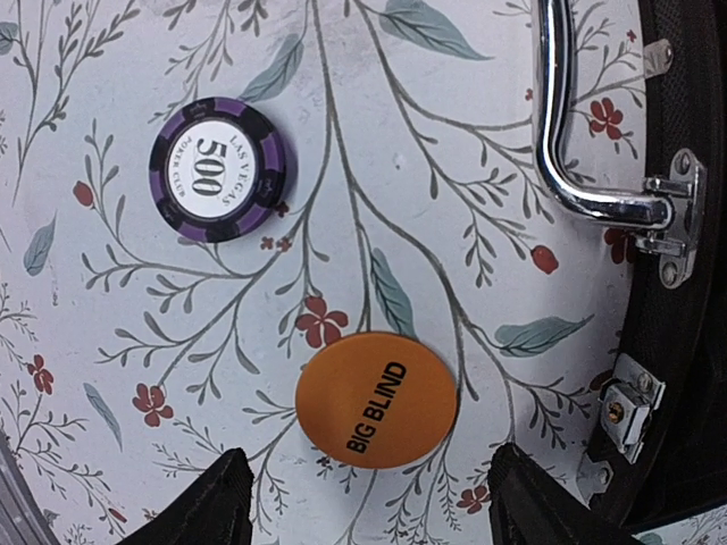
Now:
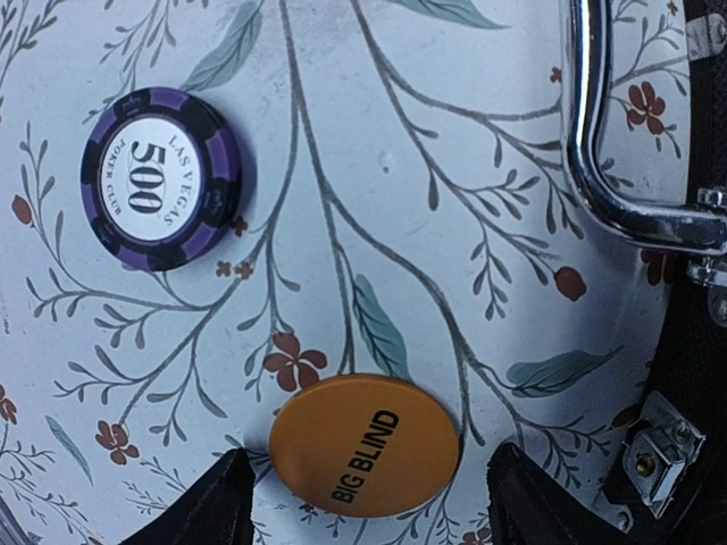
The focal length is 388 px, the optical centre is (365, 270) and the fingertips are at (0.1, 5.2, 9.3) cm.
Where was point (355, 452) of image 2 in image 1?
[369, 401]
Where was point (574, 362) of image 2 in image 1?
[551, 327]
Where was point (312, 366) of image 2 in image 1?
[336, 324]
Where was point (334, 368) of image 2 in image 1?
[353, 326]
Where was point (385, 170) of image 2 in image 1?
[397, 168]
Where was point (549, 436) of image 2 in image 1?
[534, 395]
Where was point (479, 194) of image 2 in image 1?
[470, 187]
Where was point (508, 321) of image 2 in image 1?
[494, 289]
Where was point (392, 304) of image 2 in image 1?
[401, 273]
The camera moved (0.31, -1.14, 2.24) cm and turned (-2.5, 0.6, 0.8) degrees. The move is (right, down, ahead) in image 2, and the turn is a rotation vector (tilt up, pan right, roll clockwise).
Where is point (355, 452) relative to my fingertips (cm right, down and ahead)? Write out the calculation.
Same point in image 1: (369, 401)
Lens distortion: too large to triangulate
Estimated depth: about 9.0 cm
Right of the camera: about -0.2 cm
Down from the camera: about 4.6 cm
Offset = (right, down, depth) - fingertips = (-0.2, 4.6, 9.0) - (0.1, 5.2, 9.3) = (-0.3, -0.6, -0.3) cm
Between the fingers? yes
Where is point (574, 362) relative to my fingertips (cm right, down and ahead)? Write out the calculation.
Same point in image 1: (551, 327)
Lens distortion: too large to triangulate
Estimated depth: about 8.6 cm
Right of the camera: about 5.2 cm
Down from the camera: about 2.3 cm
Offset = (right, down, depth) - fingertips = (5.2, 2.3, 8.6) - (0.1, 5.2, 9.3) = (5.1, -2.9, -0.7) cm
Between the fingers? no
